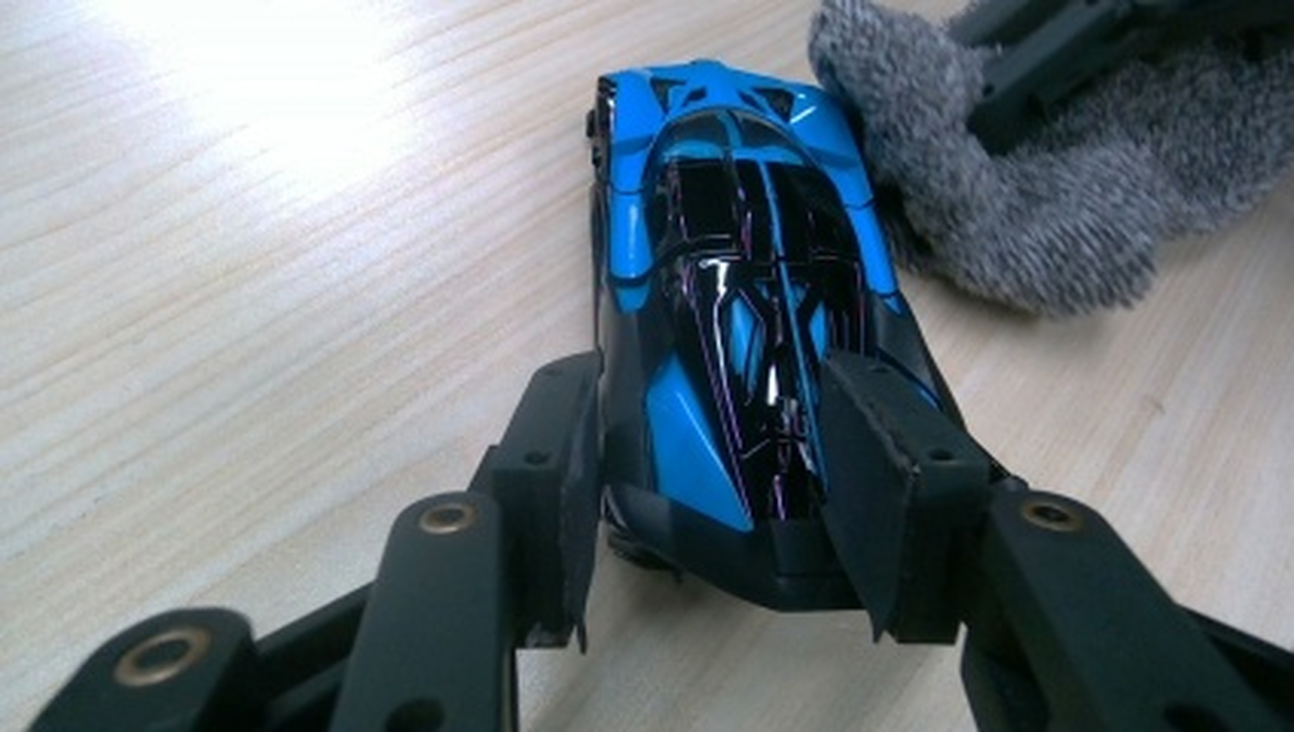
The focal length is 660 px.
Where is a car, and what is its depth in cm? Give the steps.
Location: (743, 269)
Edges: (598, 344), (918, 326)
Apparent size = √((918 - 598)² + (344 - 326)²) = 321 px
Actual size ≈ 5.6 cm
Distance = focal length · actual size / apparent size = 660 · 5.6 / 321 = 11.5 cm
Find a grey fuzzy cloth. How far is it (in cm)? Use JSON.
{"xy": [1039, 224], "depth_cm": 15.5}
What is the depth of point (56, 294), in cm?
14.2
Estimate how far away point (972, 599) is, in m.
0.070
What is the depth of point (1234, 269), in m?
0.190
